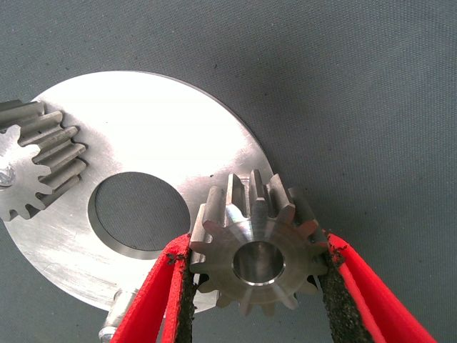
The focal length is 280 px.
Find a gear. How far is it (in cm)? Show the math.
Position in the image: (258, 239)
Edge pixels: (191, 242), (326, 242)
Apparent span = 326 - 191 = 135 px
Real span ~ 3.9 cm
Distance = focal length * real span / apparent span = 280 * 3.9 / 135 = 8.1 cm
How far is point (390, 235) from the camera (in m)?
0.15
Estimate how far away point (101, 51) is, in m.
0.11
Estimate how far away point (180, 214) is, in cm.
14.1
